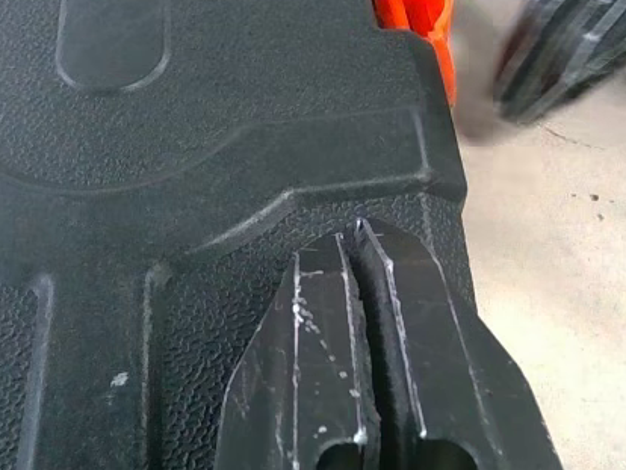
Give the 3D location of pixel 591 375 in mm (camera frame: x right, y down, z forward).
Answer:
(66, 33, 142)

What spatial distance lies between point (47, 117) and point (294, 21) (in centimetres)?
5.5

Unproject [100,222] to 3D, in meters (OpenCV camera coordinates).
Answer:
(-0.036, -0.002, 0.099)

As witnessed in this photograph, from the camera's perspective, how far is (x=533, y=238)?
0.513 feet

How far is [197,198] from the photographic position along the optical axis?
0.102 meters

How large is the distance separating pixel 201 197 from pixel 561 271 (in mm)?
98

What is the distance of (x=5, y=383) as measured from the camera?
0.089 m

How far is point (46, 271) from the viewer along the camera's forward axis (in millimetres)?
94

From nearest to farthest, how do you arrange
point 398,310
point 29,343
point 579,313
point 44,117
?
1. point 398,310
2. point 29,343
3. point 44,117
4. point 579,313

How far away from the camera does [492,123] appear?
172 mm

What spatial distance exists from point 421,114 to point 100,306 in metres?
0.069

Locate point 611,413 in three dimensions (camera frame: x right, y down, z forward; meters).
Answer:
(0.069, 0.041, 0.138)

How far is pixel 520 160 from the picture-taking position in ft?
0.548

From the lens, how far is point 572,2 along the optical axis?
15.3cm

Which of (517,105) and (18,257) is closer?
(18,257)

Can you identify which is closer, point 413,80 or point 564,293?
point 413,80

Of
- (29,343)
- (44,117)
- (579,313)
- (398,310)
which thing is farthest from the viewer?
(579,313)

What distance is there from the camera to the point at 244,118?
0.370ft

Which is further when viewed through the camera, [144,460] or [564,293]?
[564,293]

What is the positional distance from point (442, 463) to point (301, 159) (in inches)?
2.57

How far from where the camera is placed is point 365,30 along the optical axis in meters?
0.127

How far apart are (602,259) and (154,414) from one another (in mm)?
121

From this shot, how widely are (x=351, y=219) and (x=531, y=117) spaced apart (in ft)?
0.290
